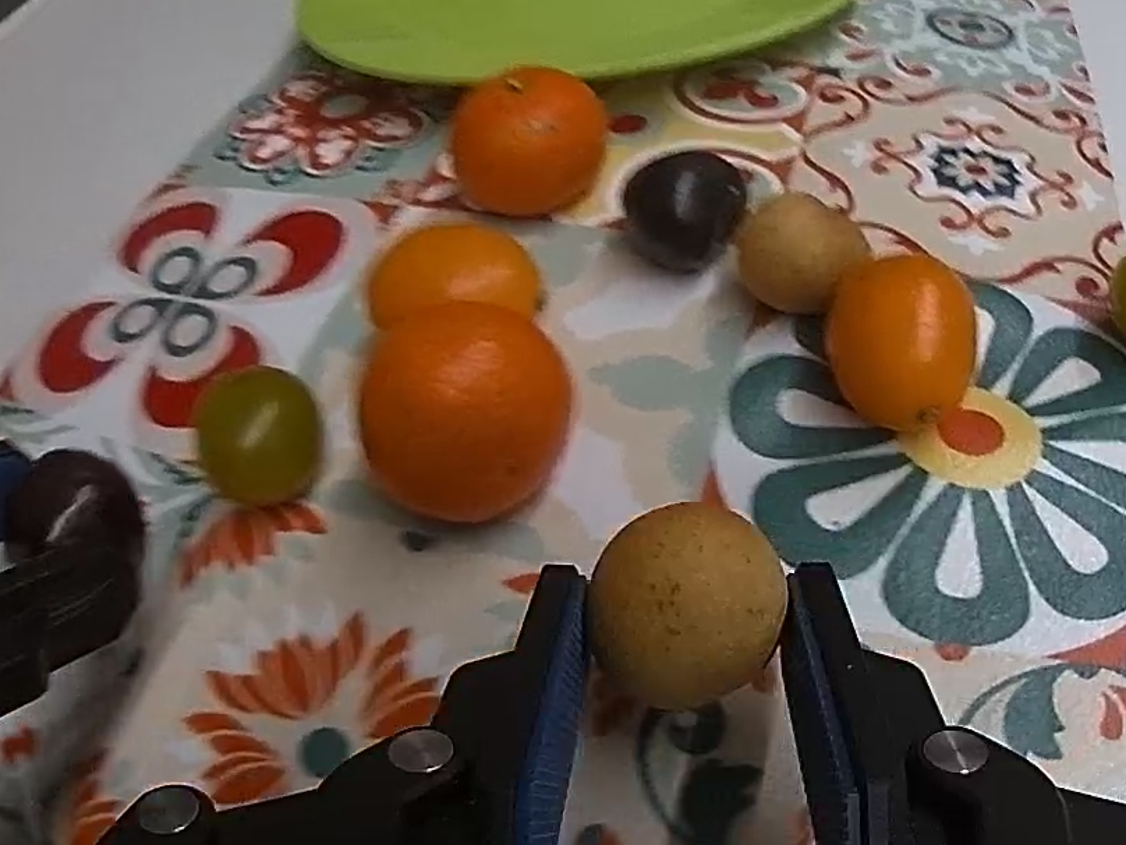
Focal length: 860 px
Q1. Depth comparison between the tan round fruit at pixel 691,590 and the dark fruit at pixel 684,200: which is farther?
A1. dark fruit

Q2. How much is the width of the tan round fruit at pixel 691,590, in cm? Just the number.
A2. 2.6

